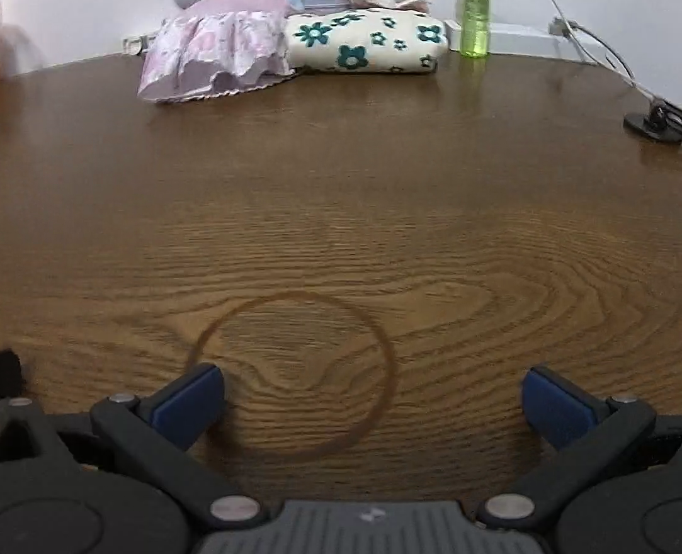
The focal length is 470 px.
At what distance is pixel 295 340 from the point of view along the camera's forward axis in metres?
0.174

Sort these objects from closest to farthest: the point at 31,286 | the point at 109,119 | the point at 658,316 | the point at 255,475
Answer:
the point at 255,475, the point at 658,316, the point at 31,286, the point at 109,119

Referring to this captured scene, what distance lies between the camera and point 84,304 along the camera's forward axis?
19.2cm

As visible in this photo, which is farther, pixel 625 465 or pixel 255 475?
pixel 255 475

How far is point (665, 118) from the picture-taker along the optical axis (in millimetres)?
311

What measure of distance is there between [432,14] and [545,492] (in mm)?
630

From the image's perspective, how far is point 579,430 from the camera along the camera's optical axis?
0.304 ft

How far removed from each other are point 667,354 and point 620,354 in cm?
2.2

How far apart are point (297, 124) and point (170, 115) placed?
4.80 inches

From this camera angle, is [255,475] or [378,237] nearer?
[255,475]

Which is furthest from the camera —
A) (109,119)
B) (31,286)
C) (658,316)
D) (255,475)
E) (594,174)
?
(109,119)

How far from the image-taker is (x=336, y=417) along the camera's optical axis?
0.484 ft

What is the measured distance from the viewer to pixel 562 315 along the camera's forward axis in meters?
0.176

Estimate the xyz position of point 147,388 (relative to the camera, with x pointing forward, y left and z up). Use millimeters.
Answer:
(157, 71, -41)

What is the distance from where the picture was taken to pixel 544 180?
26.2 centimetres

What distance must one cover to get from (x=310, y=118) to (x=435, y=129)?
0.310ft

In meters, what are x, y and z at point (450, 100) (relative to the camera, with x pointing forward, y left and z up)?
(0.367, -0.090, 0.148)

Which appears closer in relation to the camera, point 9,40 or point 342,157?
point 342,157

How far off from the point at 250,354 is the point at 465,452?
8.4cm

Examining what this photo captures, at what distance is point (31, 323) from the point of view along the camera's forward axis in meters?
0.183

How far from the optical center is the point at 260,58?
375 mm

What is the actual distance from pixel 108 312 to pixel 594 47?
603 millimetres

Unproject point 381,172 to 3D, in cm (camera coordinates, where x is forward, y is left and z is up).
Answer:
(27.1, -2.3, 6.1)
